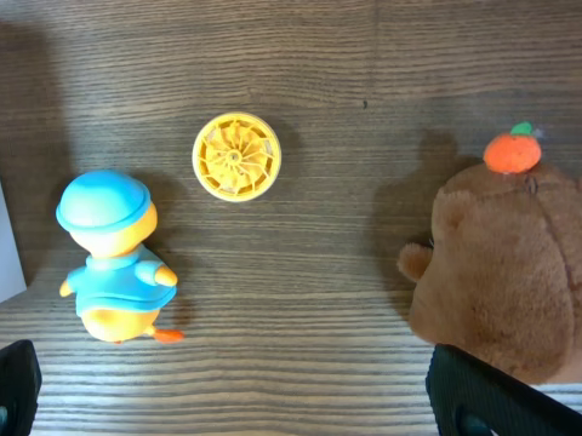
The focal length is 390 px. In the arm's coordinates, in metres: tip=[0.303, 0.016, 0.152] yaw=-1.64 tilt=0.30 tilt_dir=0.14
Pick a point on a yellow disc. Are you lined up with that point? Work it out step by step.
Yellow disc: pixel (235, 156)
Where the gripper would land: (253, 235)
Offset right in the image ~ -0.011 m
Offset up in the image ~ 0.051 m
Image right, in the arm's axes = (cos(yaw), sin(yaw)) = (cos(-1.64), sin(-1.64)) = (-0.069, -0.998)
Image up, in the arm's axes = (-sin(yaw), cos(yaw)) = (0.998, -0.069)
Move = offset right * image right + offset up * image up = -0.011 * (-0.069, -0.998) + 0.051 * (0.998, -0.069) = (0.052, 0.007) m
Target = tip + move = (0.303, 0.016) + (0.052, 0.007) = (0.355, 0.023) m
Distance to move = sqrt(0.052**2 + 0.007**2) = 0.052 m
Lined up (within 0.02 m)? 0.052 >= 0.02, so no
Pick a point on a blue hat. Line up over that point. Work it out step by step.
Blue hat: pixel (107, 199)
Where the gripper would land: (253, 235)
Offset right in the image ~ -0.079 m
Offset up in the image ~ 0.028 m
Image right, in the arm's axes = (cos(yaw), sin(yaw)) = (cos(-1.64), sin(-1.64)) = (-0.069, -0.998)
Image up, in the arm's axes = (-sin(yaw), cos(yaw)) = (0.998, -0.069)
Move = offset right * image right + offset up * image up = -0.079 * (-0.069, -0.998) + 0.028 * (0.998, -0.069) = (0.033, 0.077) m
Target = tip + move = (0.303, 0.016) + (0.033, 0.077) = (0.336, 0.093) m
Distance to move = sqrt(0.033**2 + 0.077**2) = 0.084 m
Already lined up (within 0.02 m)? 0.084 >= 0.02, so no
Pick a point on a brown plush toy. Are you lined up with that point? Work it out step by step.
Brown plush toy: pixel (519, 298)
Where the gripper would land: (253, 235)
Offset right in the image ~ 0.121 m
Offset up in the image ~ -0.012 m
Image right, in the arm's axes = (cos(yaw), sin(yaw)) = (cos(-1.64), sin(-1.64)) = (-0.069, -0.998)
Image up, in the arm's axes = (-sin(yaw), cos(yaw)) = (0.998, -0.069)
Move = offset right * image right + offset up * image up = 0.121 * (-0.069, -0.998) + (-0.012) * (0.998, -0.069) = (-0.020, -0.120) m
Target = tip + move = (0.303, 0.016) + (-0.020, -0.120) = (0.283, -0.104) m
Distance to move = sqrt((-0.020)**2 + (-0.120)**2) = 0.122 m
Lined up (within 0.02 m)? 0.122 >= 0.02, so no
